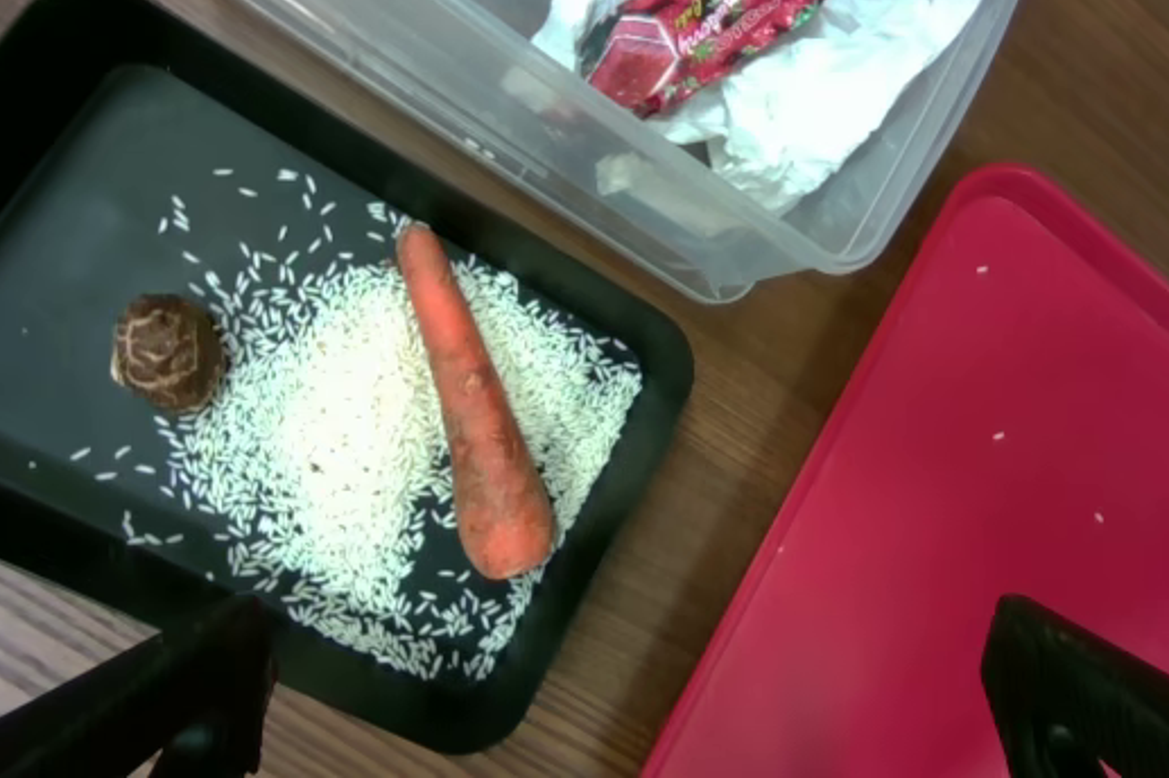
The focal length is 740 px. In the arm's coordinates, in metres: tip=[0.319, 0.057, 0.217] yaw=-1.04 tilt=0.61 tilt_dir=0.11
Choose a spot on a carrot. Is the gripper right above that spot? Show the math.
Carrot: pixel (478, 419)
Going straight down, the gripper lands at: (492, 505)
Gap right in the image ≈ -0.005 m
Gap up in the image ≈ 0.032 m
Image right, in the arm's axes = (cos(yaw), sin(yaw)) = (cos(-1.04), sin(-1.04)) = (0.506, -0.862)
Image up, in the arm's axes = (-sin(yaw), cos(yaw)) = (0.862, 0.506)
Move = gap right · image right + gap up · image up = -0.005 · (0.506, -0.862) + 0.032 · (0.862, 0.506) = (0.025, 0.021) m
Target = tip + move = (0.319, 0.057) + (0.025, 0.021) = (0.344, 0.078) m
Distance to move = √(0.025² + 0.021²) = 0.033 m
Lined up (within 0.02 m)? 0.033 ≥ 0.02, so no
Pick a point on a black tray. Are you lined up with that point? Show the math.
Black tray: pixel (46, 215)
Going straight down, the gripper lands at: (492, 505)
Gap right in the image ≈ -0.166 m
Gap up in the image ≈ 0.106 m
Image right, in the arm's axes = (cos(yaw), sin(yaw)) = (cos(-1.04), sin(-1.04)) = (0.506, -0.862)
Image up, in the arm's axes = (-sin(yaw), cos(yaw)) = (0.862, 0.506)
Move = gap right · image right + gap up · image up = -0.166 · (0.506, -0.862) + 0.106 · (0.862, 0.506) = (0.007, 0.197) m
Target = tip + move = (0.319, 0.057) + (0.007, 0.197) = (0.326, 0.254) m
Distance to move = √(0.007² + 0.197²) = 0.197 m
Lined up (within 0.02 m)? 0.197 ≥ 0.02, so no
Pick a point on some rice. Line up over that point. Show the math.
Rice: pixel (342, 448)
Going straight down, the gripper lands at: (492, 505)
Gap right in the image ≈ -0.057 m
Gap up in the image ≈ 0.020 m
Image right, in the arm's axes = (cos(yaw), sin(yaw)) = (cos(-1.04), sin(-1.04)) = (0.506, -0.862)
Image up, in the arm's axes = (-sin(yaw), cos(yaw)) = (0.862, 0.506)
Move = gap right · image right + gap up · image up = -0.057 · (0.506, -0.862) + 0.020 · (0.862, 0.506) = (-0.012, 0.059) m
Target = tip + move = (0.319, 0.057) + (-0.012, 0.059) = (0.307, 0.116) m
Distance to move = √((-0.012)² + 0.059²) = 0.060 m
Lined up already (within 0.02 m)? 0.060 ≥ 0.02, so no
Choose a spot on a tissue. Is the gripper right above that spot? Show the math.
Tissue: pixel (815, 100)
Going straight down, the gripper lands at: (492, 505)
Gap right in the image ≈ 0.126 m
Gap up in the image ≈ 0.167 m
Image right, in the arm's axes = (cos(yaw), sin(yaw)) = (cos(-1.04), sin(-1.04)) = (0.506, -0.862)
Image up, in the arm's axes = (-sin(yaw), cos(yaw)) = (0.862, 0.506)
Move = gap right · image right + gap up · image up = 0.126 · (0.506, -0.862) + 0.167 · (0.862, 0.506) = (0.208, -0.024) m
Target = tip + move = (0.319, 0.057) + (0.208, -0.024) = (0.527, 0.033) m
Distance to move = √(0.208² + (-0.024)²) = 0.209 m
Lined up (within 0.02 m)? 0.209 ≥ 0.02, so no
